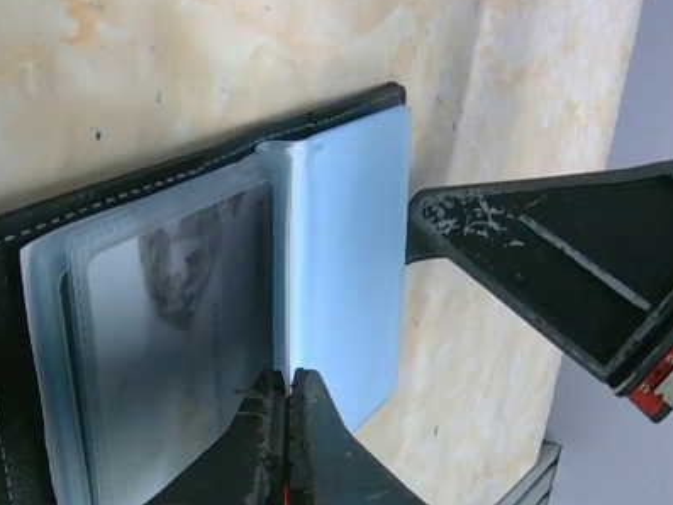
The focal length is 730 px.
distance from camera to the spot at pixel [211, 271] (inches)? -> 6.1 in.
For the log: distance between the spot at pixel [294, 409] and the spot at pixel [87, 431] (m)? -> 0.043 m.
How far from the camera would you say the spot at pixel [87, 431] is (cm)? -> 13.2 cm.
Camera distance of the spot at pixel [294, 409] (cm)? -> 11.7 cm.
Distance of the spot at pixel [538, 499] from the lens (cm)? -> 63.6 cm.
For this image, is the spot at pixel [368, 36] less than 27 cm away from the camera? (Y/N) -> Y.
